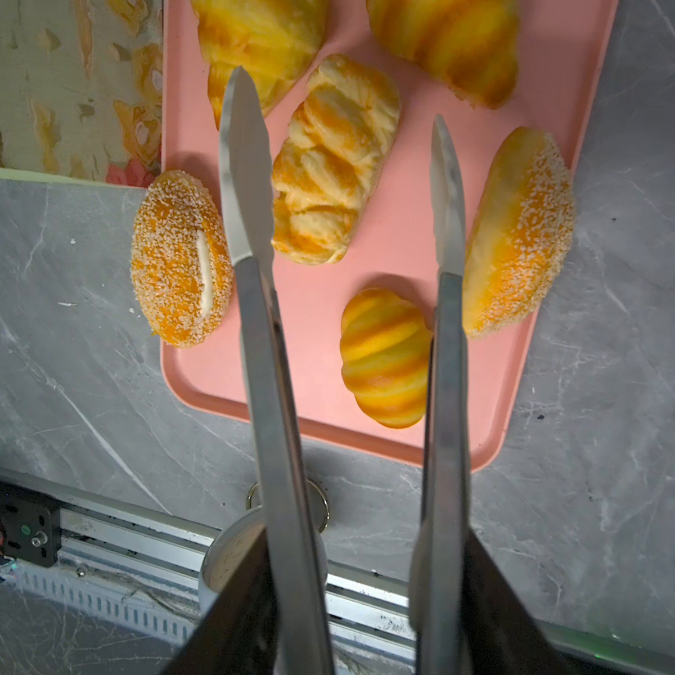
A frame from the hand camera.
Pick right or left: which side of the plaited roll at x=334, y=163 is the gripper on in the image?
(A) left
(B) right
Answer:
(B)
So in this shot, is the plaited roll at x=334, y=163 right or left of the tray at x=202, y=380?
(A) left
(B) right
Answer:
(B)
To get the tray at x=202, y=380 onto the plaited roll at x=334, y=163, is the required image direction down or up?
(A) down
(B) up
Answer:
(B)
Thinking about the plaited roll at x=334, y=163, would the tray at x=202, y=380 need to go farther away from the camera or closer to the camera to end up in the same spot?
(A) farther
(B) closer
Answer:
(B)
